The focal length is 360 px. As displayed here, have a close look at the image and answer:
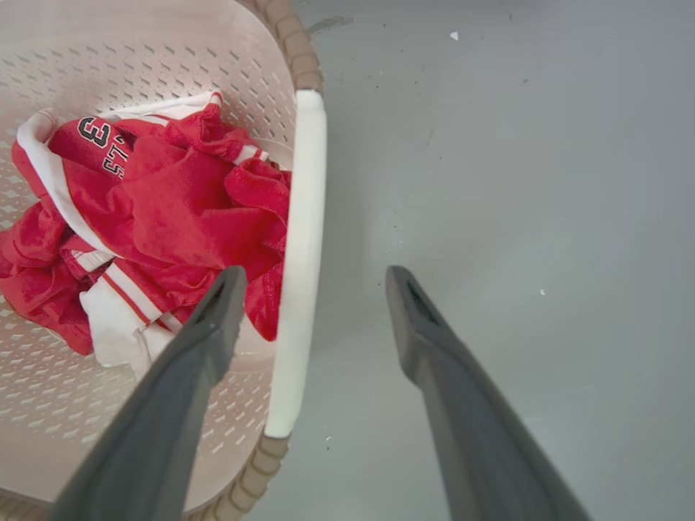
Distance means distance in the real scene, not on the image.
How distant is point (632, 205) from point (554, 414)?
16.3 centimetres

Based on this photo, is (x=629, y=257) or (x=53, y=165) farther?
(x=629, y=257)

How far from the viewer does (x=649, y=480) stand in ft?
0.91

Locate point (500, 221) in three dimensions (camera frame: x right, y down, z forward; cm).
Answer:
(11.3, -3.0, 27.9)

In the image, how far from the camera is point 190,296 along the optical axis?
0.799ft

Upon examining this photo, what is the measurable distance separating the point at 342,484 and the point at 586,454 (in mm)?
185

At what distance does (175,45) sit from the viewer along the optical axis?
19.6cm

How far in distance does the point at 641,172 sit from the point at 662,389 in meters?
0.16

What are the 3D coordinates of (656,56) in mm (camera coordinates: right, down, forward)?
(221, -146, 267)

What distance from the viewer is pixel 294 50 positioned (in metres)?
0.14

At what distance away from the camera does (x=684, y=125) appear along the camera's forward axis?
0.877 ft

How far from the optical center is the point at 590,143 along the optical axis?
27.2cm

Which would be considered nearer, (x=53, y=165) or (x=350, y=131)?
(x=53, y=165)

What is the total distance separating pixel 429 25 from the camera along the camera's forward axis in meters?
0.28

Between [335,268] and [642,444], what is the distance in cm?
26.2

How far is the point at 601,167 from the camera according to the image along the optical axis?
272 millimetres

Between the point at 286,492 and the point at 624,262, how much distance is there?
0.31 meters

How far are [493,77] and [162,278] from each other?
28.4cm

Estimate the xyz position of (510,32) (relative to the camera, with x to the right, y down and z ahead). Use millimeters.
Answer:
(120, -170, 274)

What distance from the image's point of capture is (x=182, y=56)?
0.664 ft
